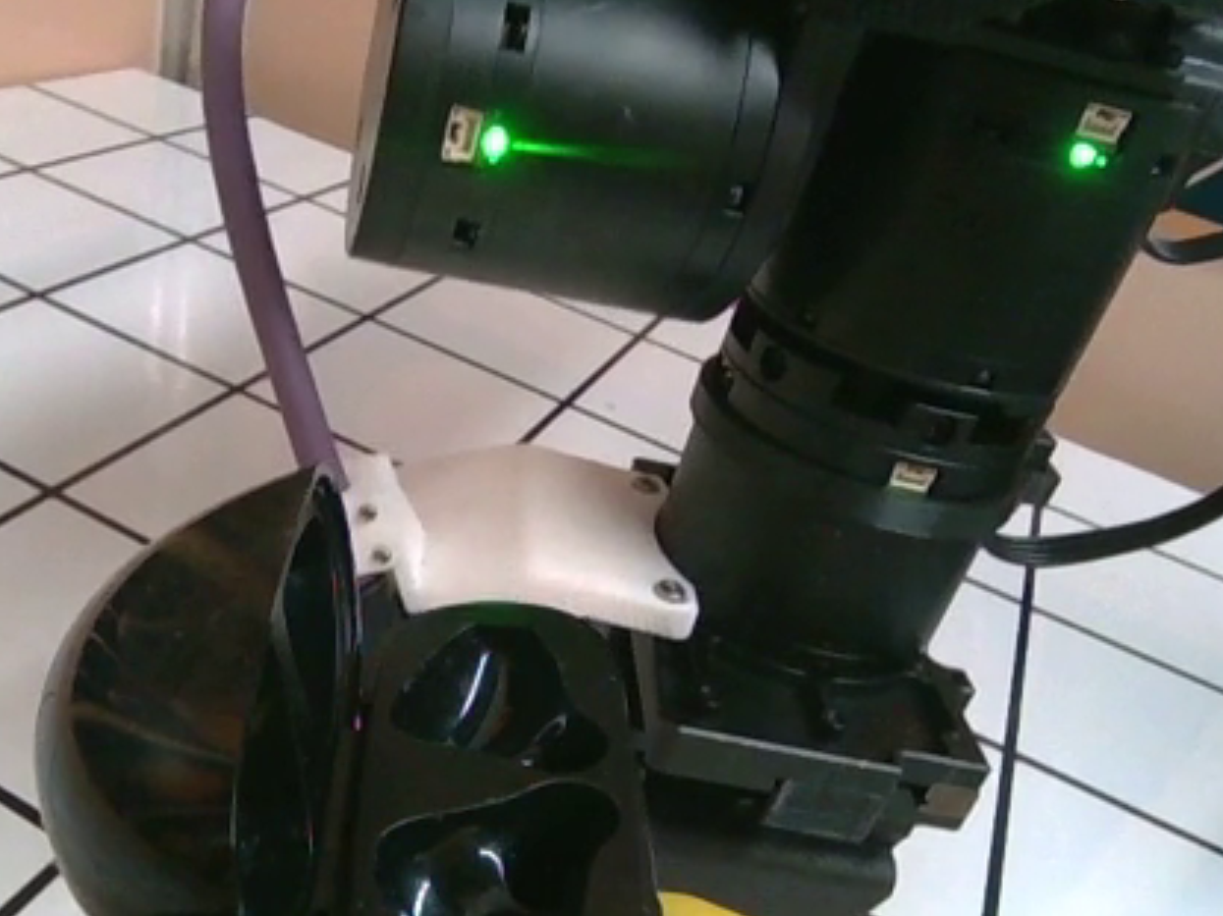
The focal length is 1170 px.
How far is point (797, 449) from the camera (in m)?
0.194
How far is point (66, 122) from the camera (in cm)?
64.5
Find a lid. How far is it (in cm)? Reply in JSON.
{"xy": [195, 717], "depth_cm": 6.6}
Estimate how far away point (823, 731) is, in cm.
19.7
